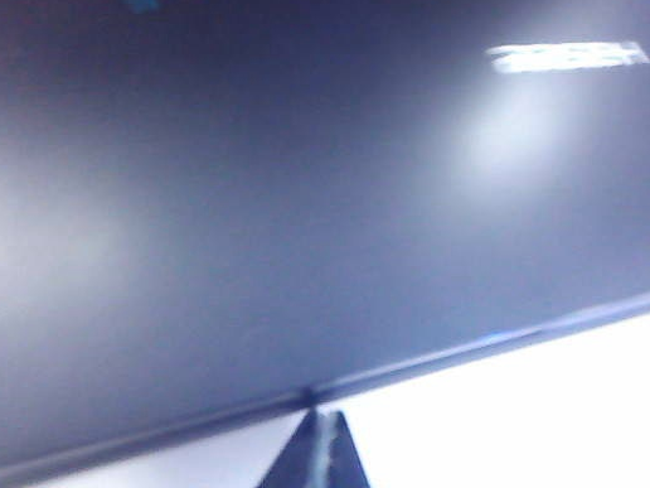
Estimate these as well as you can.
The lid at (347, 162) is located 2.3 in from the end effector's fingertips.
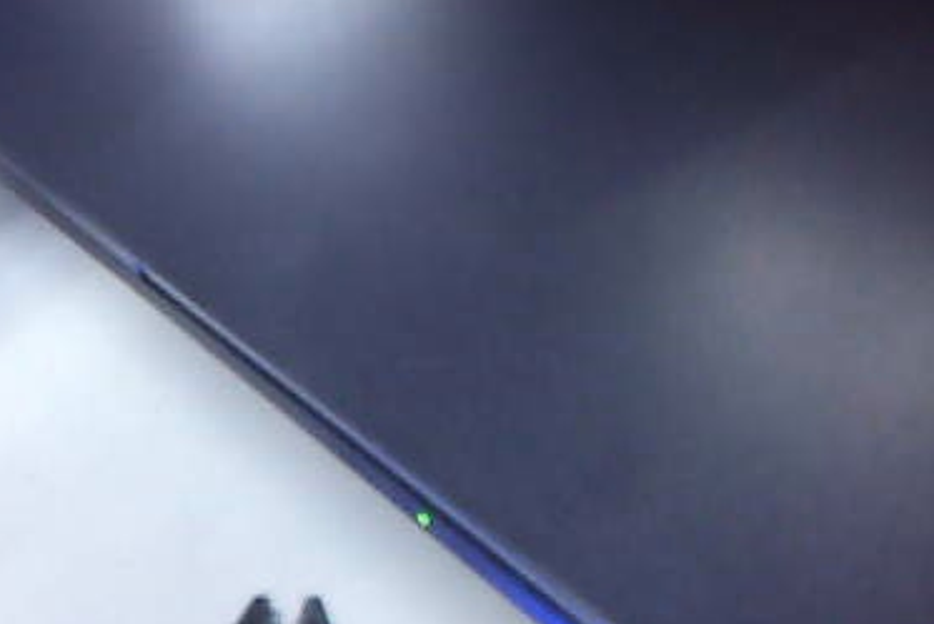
The lid at (629, 71) is located 3.8 in from the end effector's fingertips.
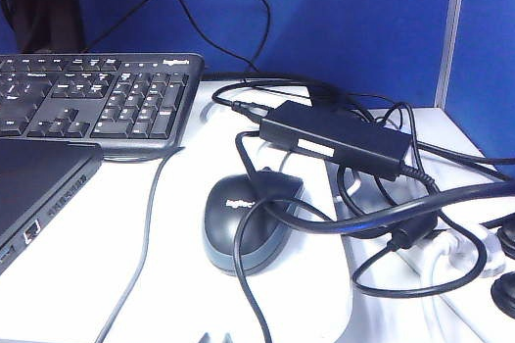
The power brick at (335, 137) is located 12.2 in from the end effector's fingertips.
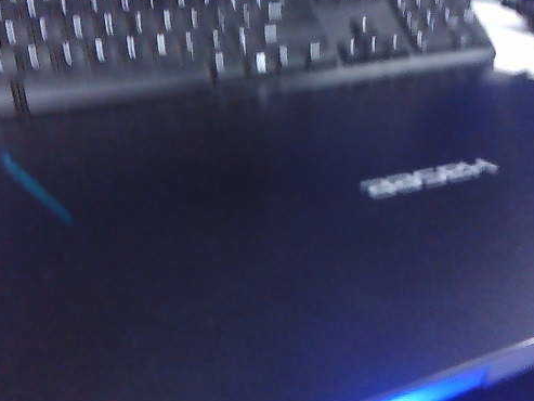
The laptop keys at (180, 18) is located 11.4 in from the end effector's fingertips.
